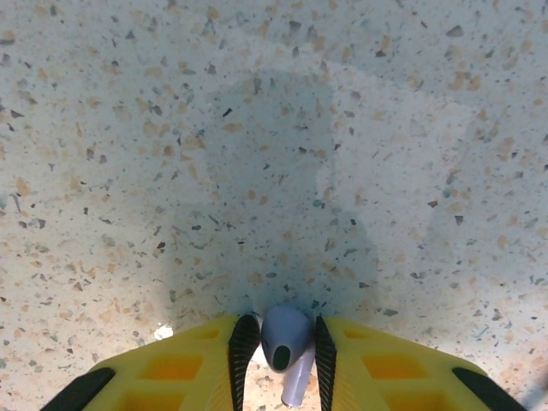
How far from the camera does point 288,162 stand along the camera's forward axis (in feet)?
0.270

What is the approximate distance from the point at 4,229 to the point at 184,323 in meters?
0.052

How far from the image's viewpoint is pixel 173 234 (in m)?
0.086

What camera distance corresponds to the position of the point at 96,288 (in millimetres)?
89

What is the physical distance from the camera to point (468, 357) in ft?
0.319

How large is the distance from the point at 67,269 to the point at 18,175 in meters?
0.026

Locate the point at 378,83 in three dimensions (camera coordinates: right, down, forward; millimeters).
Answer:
(24, -29, 78)

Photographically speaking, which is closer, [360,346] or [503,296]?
[360,346]

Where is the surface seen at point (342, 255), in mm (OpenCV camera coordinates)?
(18, 12, 89)

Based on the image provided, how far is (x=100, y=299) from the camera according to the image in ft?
0.296

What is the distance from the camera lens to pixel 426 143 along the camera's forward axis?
0.269 ft

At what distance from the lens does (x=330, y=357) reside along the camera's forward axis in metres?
0.071

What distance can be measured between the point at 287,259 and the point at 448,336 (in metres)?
0.053

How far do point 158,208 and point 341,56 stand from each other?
0.187 ft

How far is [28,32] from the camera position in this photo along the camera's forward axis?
7.4cm
